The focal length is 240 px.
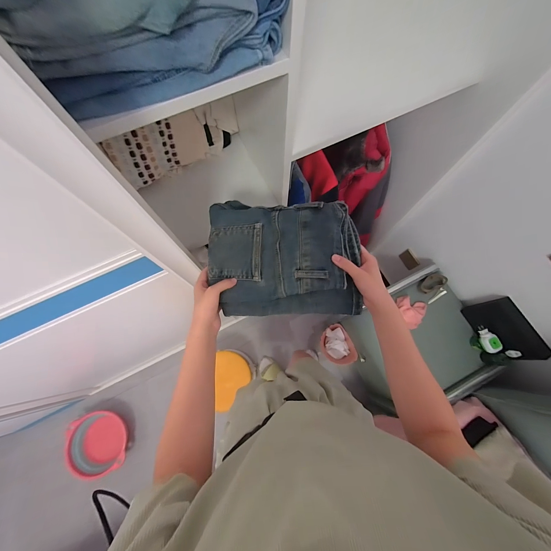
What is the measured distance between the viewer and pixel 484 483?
0.738 feet

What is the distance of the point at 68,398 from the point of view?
4.010 feet

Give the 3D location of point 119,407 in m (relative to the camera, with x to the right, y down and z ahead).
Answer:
(-0.784, 0.666, 1.219)

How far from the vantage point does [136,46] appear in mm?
246

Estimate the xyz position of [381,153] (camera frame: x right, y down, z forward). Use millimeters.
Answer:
(357, -409, 814)

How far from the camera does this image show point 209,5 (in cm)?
24.5

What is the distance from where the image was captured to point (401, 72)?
63.8cm

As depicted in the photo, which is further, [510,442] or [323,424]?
[510,442]

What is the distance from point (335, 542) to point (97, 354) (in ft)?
5.005

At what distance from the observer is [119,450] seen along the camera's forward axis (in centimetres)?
116.2

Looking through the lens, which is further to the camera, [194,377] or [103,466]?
[103,466]

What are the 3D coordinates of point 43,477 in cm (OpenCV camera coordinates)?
(-134.9, 117.4, 140.8)

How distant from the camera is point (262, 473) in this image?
0.251 m

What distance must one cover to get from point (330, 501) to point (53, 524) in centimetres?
205.6

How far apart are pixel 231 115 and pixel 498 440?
1143 millimetres

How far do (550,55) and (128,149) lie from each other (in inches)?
35.27

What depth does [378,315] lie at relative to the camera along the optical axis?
40.6 cm

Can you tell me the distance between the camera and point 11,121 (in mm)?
176

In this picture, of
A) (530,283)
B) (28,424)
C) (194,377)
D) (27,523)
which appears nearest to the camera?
(194,377)

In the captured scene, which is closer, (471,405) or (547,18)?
(547,18)

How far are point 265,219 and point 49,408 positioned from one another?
4.789 feet

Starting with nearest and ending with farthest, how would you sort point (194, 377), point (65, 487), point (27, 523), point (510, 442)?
point (194, 377) → point (510, 442) → point (27, 523) → point (65, 487)

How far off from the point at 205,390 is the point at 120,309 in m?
1.268
